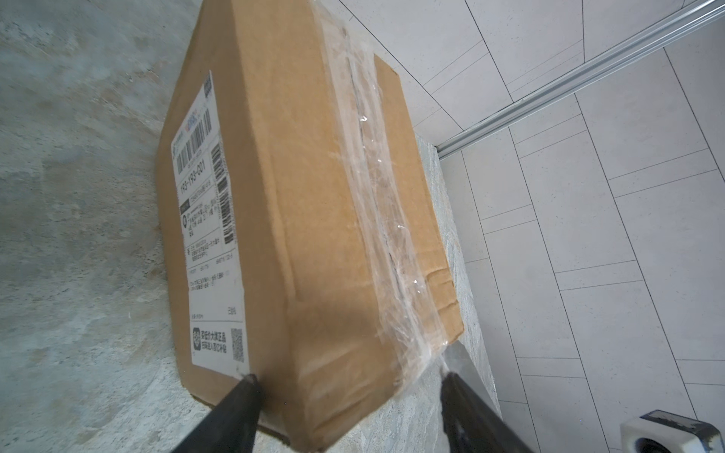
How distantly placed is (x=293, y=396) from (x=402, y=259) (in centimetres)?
7.3

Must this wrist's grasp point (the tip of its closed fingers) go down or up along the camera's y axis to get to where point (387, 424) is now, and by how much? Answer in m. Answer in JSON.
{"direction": "down", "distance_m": 0.164}

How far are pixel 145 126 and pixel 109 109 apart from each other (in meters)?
0.02

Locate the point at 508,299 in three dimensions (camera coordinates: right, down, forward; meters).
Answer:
(0.404, 0.140, 0.645)

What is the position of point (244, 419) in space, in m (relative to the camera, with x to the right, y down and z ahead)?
(-0.032, 0.051, 0.077)

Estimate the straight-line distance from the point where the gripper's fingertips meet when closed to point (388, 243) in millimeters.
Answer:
58

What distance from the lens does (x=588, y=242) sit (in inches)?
21.60

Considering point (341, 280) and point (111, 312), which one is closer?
point (341, 280)

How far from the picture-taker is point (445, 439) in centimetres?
39.6

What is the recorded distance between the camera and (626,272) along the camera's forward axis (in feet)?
1.67

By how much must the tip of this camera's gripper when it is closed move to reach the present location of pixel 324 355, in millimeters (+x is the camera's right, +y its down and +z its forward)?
(-8, -17, -13)

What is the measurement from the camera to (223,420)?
2.74 inches

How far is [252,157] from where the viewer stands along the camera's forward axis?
0.09 m

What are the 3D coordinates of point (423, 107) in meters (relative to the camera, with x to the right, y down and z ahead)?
(0.169, -0.292, 0.586)

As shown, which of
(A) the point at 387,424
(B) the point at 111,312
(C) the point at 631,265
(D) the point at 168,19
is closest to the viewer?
(B) the point at 111,312

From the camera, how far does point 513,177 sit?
0.65m

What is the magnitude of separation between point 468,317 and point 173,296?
58.4cm

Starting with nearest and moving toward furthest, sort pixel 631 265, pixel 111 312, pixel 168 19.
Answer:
1. pixel 111 312
2. pixel 168 19
3. pixel 631 265

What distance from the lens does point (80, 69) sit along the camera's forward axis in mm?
185

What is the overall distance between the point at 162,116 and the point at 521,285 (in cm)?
74.5

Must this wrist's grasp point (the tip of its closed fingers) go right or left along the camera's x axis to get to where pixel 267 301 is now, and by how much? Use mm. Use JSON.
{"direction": "left", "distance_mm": 27}

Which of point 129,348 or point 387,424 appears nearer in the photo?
point 129,348

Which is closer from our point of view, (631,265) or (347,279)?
(347,279)

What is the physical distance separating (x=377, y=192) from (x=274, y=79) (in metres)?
0.06

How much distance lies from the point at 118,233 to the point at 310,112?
169 mm

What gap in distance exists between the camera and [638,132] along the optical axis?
504mm

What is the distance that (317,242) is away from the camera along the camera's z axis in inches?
3.57
